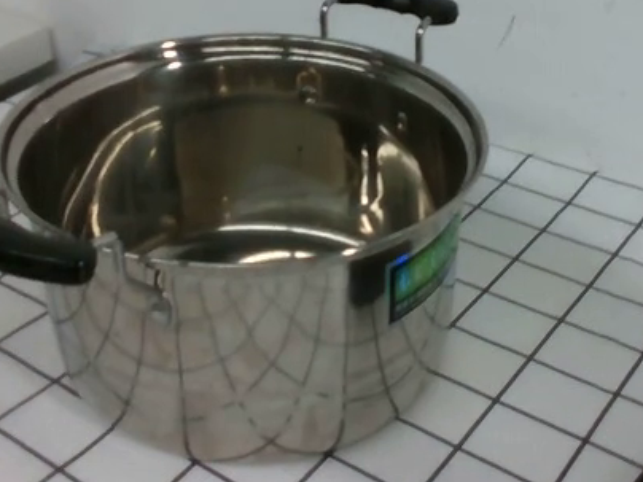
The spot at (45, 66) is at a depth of 87.7 cm.
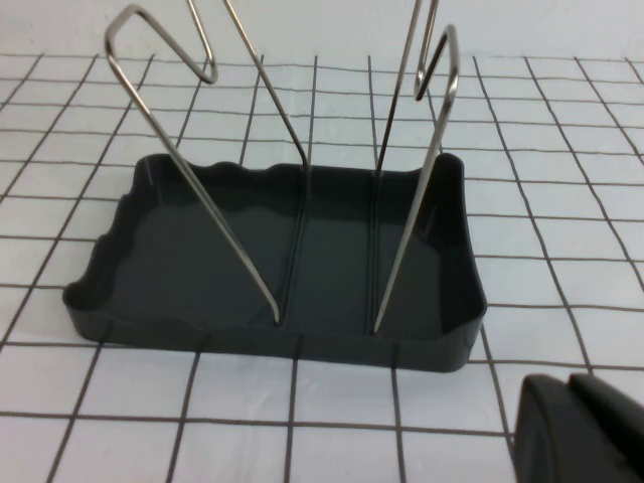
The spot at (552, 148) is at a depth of 47.2 cm.
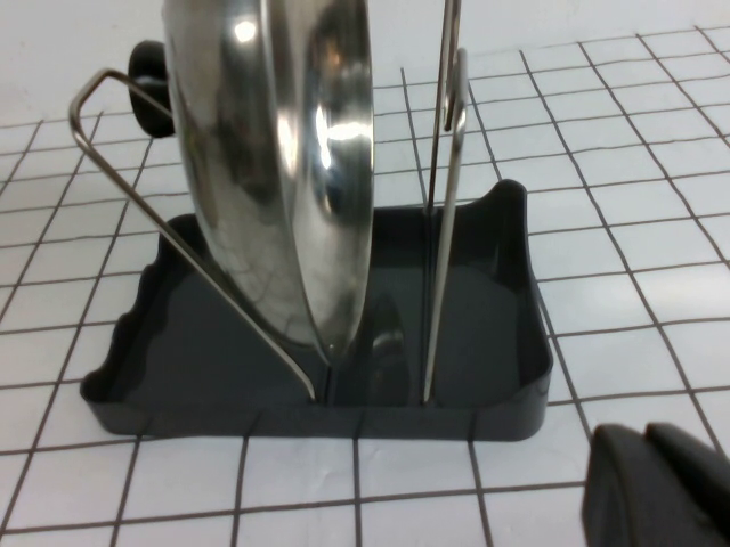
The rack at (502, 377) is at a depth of 32.5 cm.
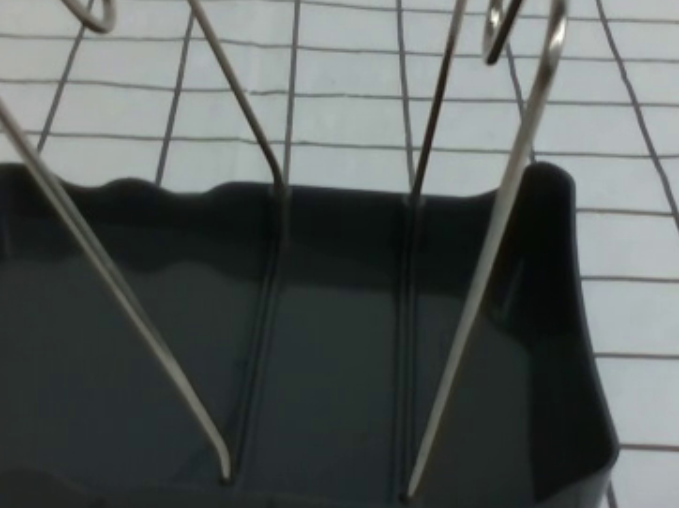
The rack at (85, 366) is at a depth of 35.2 cm.
